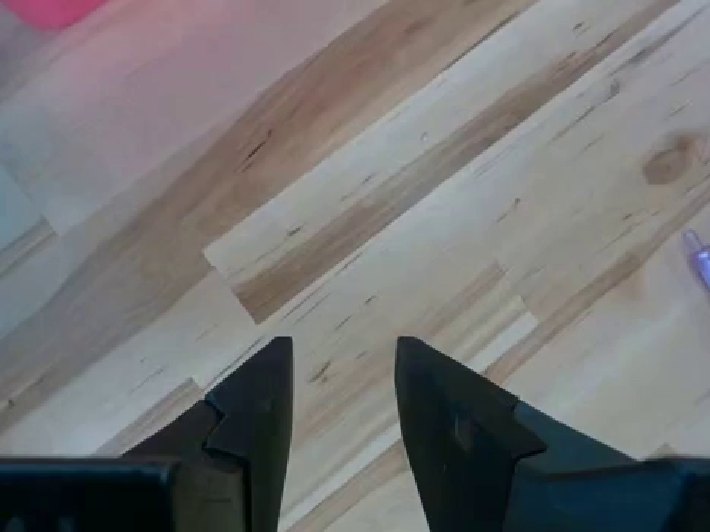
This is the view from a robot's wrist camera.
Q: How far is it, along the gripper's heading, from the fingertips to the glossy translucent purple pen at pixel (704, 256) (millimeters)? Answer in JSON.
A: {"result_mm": 151}
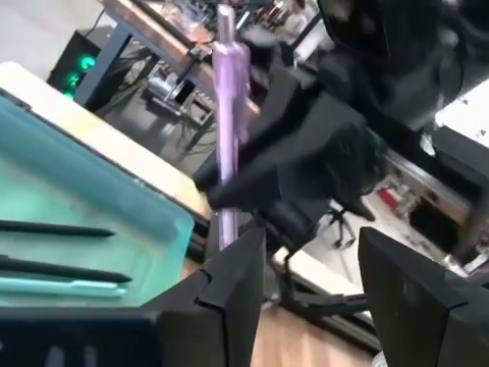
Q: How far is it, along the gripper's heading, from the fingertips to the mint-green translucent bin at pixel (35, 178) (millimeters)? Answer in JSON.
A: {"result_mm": 220}
